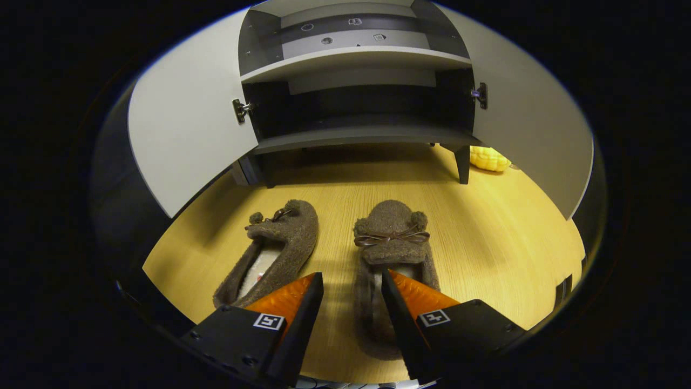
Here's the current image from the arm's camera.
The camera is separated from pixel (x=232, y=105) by 22.5 centimeters.
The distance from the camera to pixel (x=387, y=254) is 13.2 centimeters.
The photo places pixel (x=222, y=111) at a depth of 20.5 centimeters.
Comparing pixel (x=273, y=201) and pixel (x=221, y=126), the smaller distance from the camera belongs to pixel (x=221, y=126).
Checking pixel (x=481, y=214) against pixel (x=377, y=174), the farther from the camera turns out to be pixel (x=377, y=174).
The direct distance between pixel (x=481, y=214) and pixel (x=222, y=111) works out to 50.6 centimeters.
